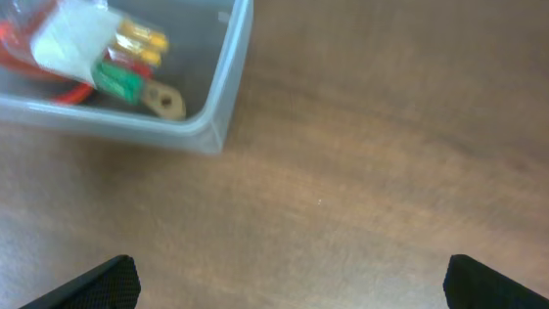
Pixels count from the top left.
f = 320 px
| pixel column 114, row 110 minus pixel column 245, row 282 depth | 44 mm |
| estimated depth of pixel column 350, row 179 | 292 mm |
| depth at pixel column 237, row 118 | 310 mm |
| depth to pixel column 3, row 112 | 314 mm |
